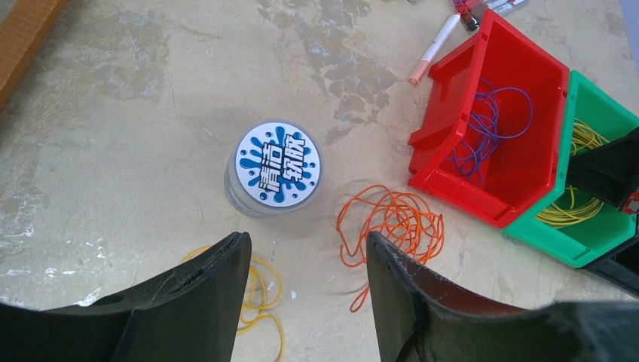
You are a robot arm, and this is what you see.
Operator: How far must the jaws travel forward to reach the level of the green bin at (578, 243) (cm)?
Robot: 10.6 cm or so.
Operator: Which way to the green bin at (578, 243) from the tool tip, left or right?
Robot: Hmm, right.
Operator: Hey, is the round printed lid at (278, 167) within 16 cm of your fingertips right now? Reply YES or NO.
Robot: YES.
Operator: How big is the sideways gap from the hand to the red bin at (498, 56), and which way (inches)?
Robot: Maybe 7.6 in to the right.
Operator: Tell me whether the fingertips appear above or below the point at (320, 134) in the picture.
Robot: In the picture, the fingertips are below the point at (320, 134).
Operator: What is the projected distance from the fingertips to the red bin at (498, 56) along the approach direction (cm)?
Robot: About 24.9 cm along the axis.
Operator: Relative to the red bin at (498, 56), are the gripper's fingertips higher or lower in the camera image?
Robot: The gripper's fingertips are lower in the camera image.
